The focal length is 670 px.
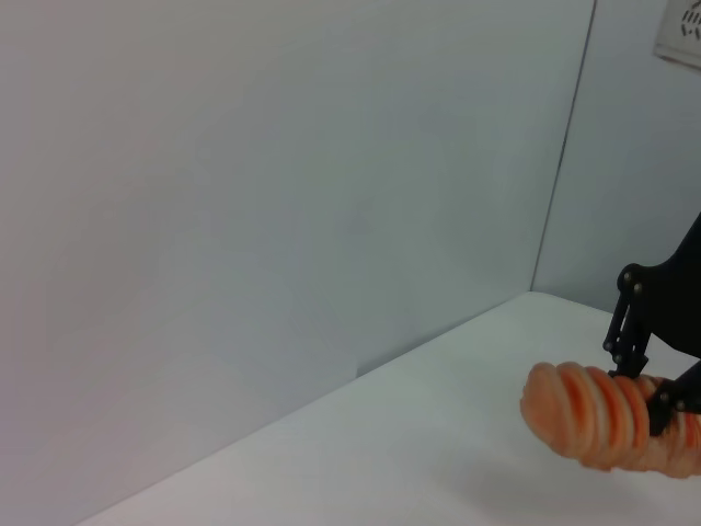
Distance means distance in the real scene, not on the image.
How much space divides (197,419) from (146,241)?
0.483 ft

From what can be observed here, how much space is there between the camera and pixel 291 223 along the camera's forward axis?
503mm

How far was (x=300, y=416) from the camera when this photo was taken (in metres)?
0.564

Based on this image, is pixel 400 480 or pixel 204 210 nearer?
pixel 204 210

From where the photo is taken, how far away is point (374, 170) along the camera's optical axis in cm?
56.5

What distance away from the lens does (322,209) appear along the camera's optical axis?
526 mm

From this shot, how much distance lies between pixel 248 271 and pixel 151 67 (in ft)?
0.524

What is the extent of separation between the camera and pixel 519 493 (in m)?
0.491

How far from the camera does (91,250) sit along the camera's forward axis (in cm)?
38.0

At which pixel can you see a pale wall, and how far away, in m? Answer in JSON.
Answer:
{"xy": [275, 197], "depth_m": 0.482}

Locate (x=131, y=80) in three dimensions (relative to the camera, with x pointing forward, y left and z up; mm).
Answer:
(371, 116, 102)

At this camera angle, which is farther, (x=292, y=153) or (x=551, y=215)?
(x=551, y=215)

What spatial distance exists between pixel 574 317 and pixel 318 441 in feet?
1.463

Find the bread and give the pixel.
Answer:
(597,421)

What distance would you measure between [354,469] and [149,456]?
0.148 metres

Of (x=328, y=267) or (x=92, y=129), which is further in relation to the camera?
(x=328, y=267)

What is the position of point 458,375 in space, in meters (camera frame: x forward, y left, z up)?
(0.662, -0.114, -0.108)

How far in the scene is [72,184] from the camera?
0.360 m

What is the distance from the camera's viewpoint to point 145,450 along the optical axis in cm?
45.2
